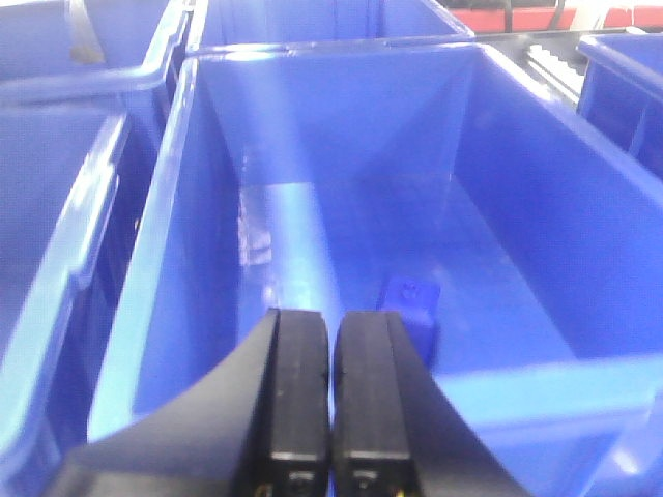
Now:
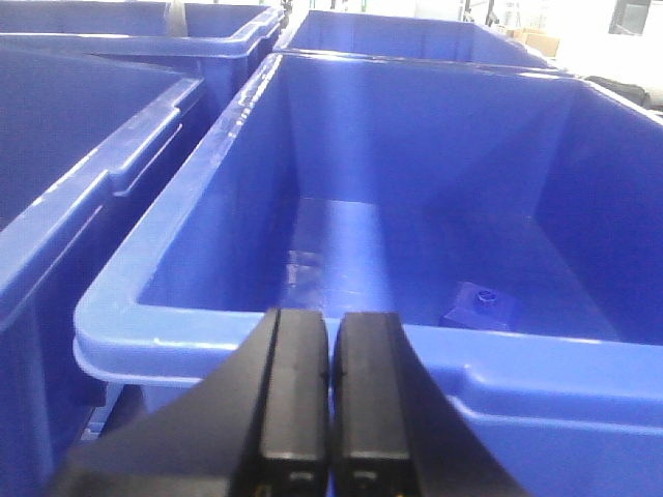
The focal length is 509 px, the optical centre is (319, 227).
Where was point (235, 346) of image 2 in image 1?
hidden
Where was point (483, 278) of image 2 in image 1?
[414, 245]
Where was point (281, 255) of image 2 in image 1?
[233, 255]
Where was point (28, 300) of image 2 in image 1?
[40, 420]
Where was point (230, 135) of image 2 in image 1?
[168, 197]
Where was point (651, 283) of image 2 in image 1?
[547, 239]
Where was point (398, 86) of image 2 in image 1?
[314, 75]
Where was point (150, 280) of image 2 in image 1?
[136, 391]
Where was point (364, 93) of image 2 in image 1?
[283, 86]
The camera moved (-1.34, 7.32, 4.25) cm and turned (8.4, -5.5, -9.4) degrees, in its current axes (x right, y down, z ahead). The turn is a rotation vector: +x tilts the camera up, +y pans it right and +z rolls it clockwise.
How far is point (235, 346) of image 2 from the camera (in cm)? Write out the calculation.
Same point in image 1: hidden, so can't triangulate
Depth ~ 14.6 cm
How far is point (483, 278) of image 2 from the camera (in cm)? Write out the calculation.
Same point in image 1: (414, 245)
Lens distortion: small
Corrected for the turn = (414, 245) rotated by (-8.4, 5.5, 9.4) degrees = (457, 342)
Disparity in y = 342 - 278 = 64 px
Pixels from centre = 342 - 227 = 115 px
Depth = (focal length * move down - pixels from centre * move ahead) / disparity = (509 * 7.32 - 115 * 4.25) / 64 = (3725.88 - 488.75) / 64 = 3237.13 / 64 = 50.6 cm
